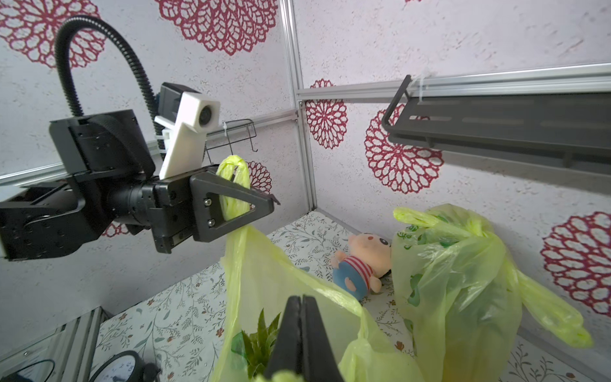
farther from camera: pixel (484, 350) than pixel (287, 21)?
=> No
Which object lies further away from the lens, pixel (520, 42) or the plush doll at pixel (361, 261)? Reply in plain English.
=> Of pixel (520, 42) and the plush doll at pixel (361, 261), the one with the larger depth is the plush doll at pixel (361, 261).
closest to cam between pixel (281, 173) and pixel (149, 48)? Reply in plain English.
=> Looking at pixel (281, 173) and pixel (149, 48), what sits nearer the lens is pixel (149, 48).
